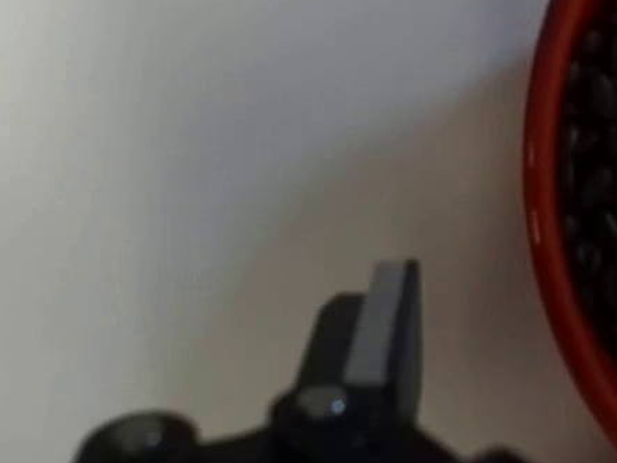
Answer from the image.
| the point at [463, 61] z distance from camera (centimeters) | 24.1 |
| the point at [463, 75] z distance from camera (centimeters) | 24.1 |
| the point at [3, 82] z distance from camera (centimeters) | 22.4 |
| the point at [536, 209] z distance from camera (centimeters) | 18.3 |
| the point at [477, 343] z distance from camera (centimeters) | 24.0 |
